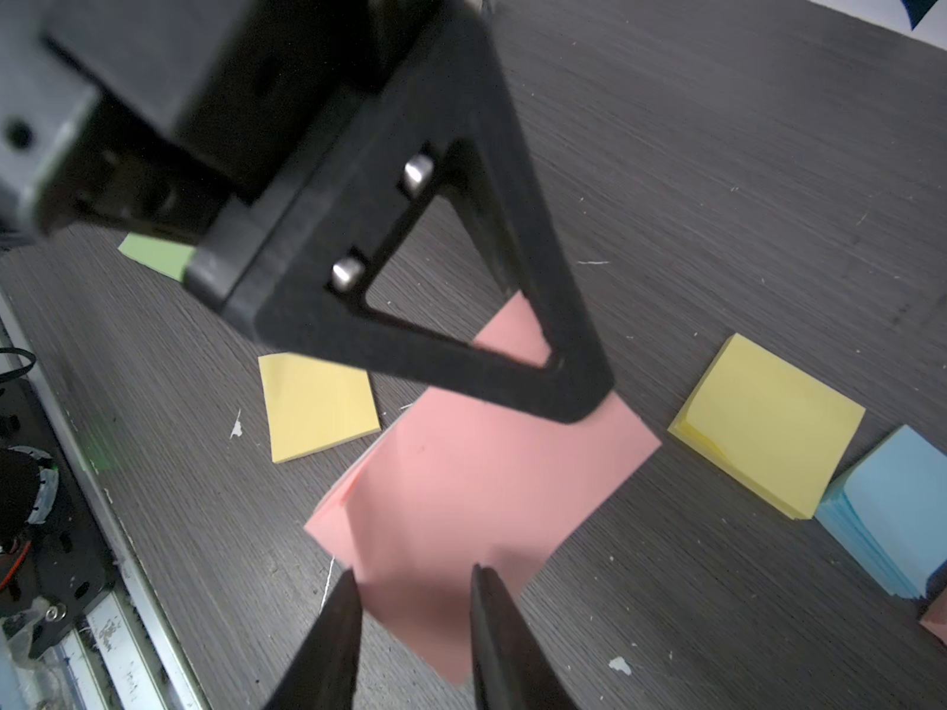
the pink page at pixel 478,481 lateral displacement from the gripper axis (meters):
0.012 right
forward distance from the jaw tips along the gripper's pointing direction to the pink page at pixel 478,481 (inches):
0.5
